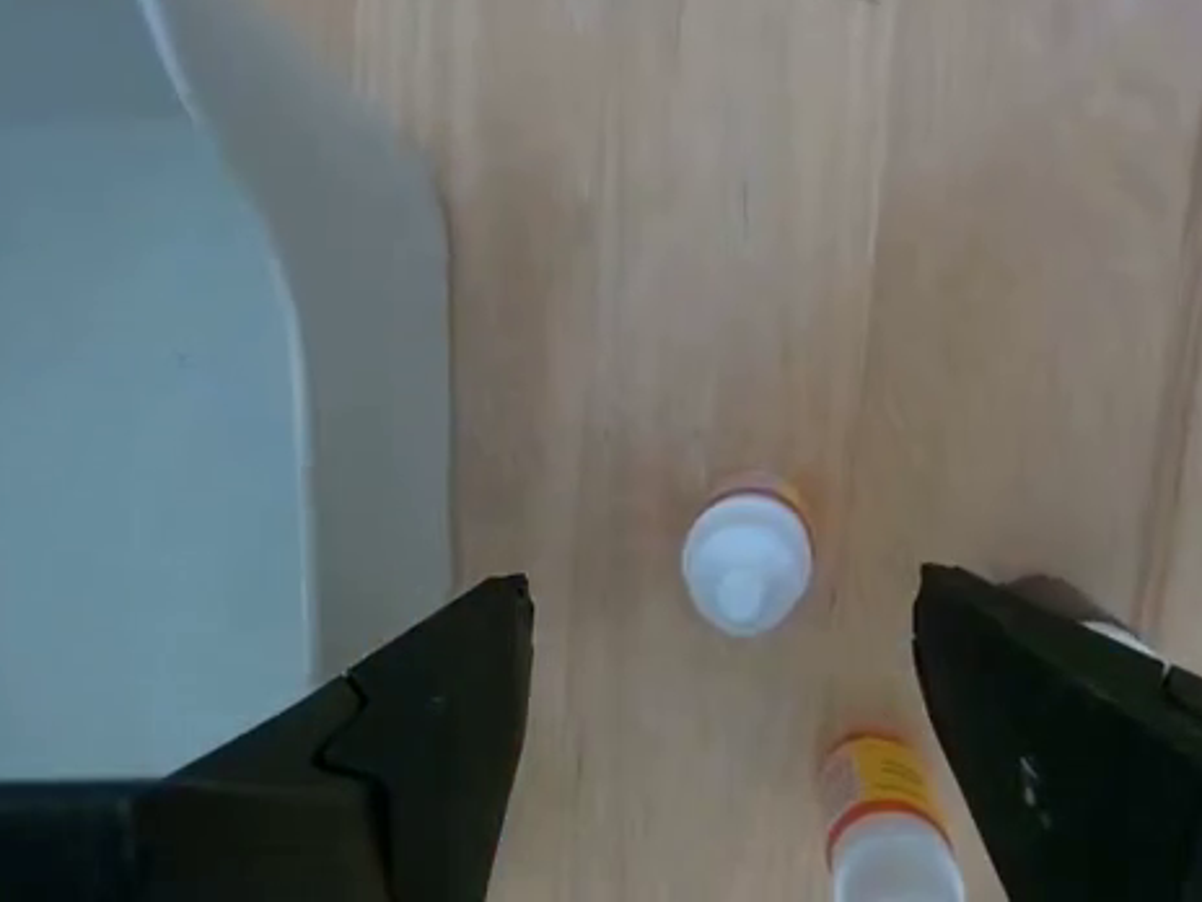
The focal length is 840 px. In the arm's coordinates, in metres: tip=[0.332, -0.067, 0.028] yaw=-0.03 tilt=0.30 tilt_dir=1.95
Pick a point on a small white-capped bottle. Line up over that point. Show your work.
Small white-capped bottle: pixel (887, 838)
Spot straight below the gripper: (718, 577)
Gap right in the picture ~ 0.024 m
Gap up in the picture ~ -0.038 m
Picture right, in the arm's axes = (cos(yaw), sin(yaw)) = (cos(-0.03), sin(-0.03)) = (1.000, -0.030)
Picture up, in the arm's axes = (-sin(yaw), cos(yaw)) = (0.030, 1.000)
Move = gap right * picture right + gap up * picture up = 0.024 * (1.000, -0.030) + (-0.038) * (0.030, 1.000) = (0.023, -0.039) m
New position = tip + move = (0.332, -0.067) + (0.023, -0.039) = (0.355, -0.106) m
Distance to move = sqrt(0.023**2 + (-0.039)**2) = 0.045 m
Lined up before the move (within 0.02 m)? 0.045 >= 0.02, so no
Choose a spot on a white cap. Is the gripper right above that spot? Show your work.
White cap: pixel (762, 587)
Spot straight below the gripper: (718, 577)
Gap right in the picture ~ 0.006 m
Gap up in the picture ~ -0.001 m
Picture right, in the arm's axes = (cos(yaw), sin(yaw)) = (cos(-0.03), sin(-0.03)) = (1.000, -0.030)
Picture up, in the arm's axes = (-sin(yaw), cos(yaw)) = (0.030, 1.000)
Move = gap right * picture right + gap up * picture up = 0.006 * (1.000, -0.030) + (-0.001) * (0.030, 1.000) = (0.006, -0.001) m
New position = tip + move = (0.332, -0.067) + (0.006, -0.001) = (0.338, -0.068) m
Distance to move = sqrt(0.006**2 + (-0.001)**2) = 0.006 m
Lined up (within 0.02 m)? 0.006 < 0.02, so yes
